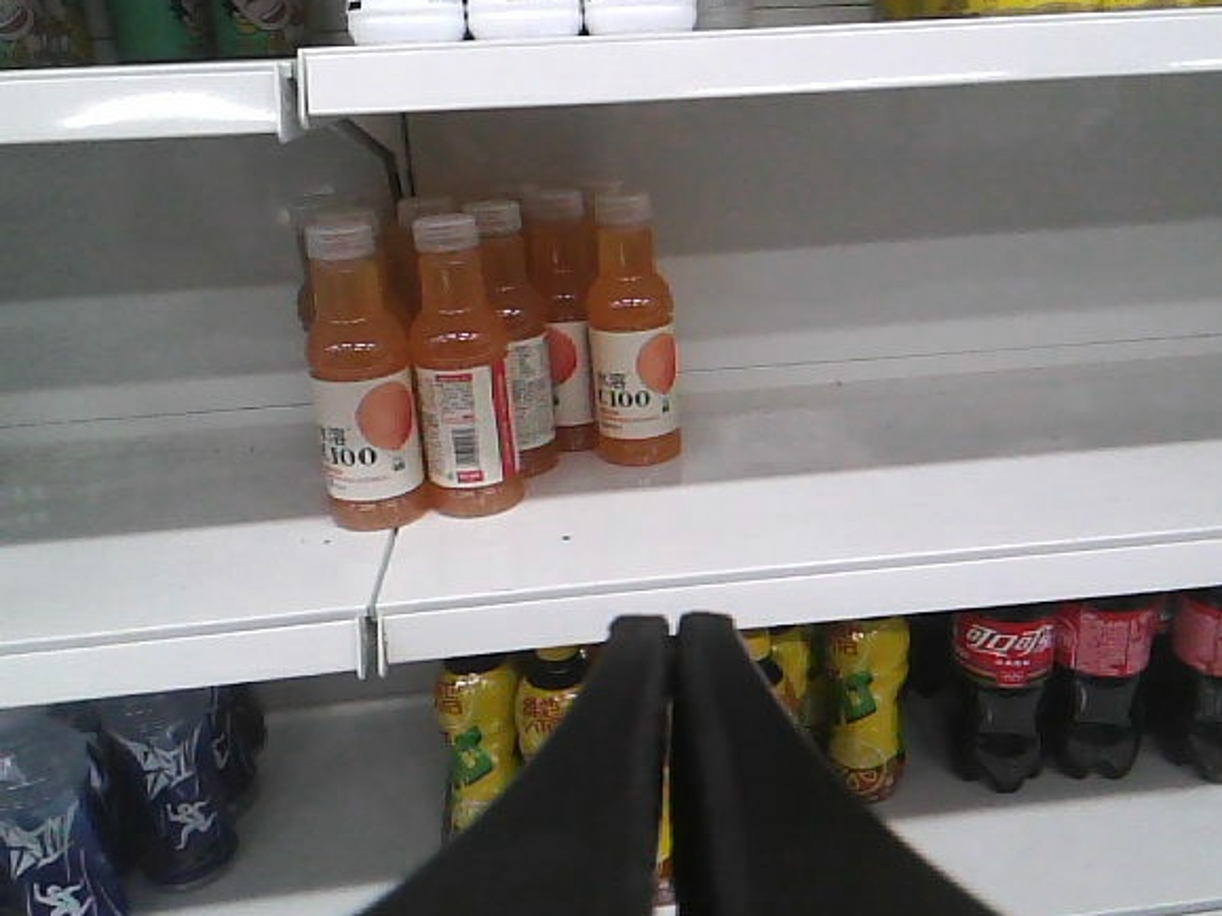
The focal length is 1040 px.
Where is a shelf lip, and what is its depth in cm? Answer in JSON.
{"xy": [1094, 45], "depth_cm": 52.7}
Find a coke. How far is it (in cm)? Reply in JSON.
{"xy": [1001, 646], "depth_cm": 81.9}
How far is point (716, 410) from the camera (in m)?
0.893
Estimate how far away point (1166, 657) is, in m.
0.873
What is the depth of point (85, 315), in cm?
86.1
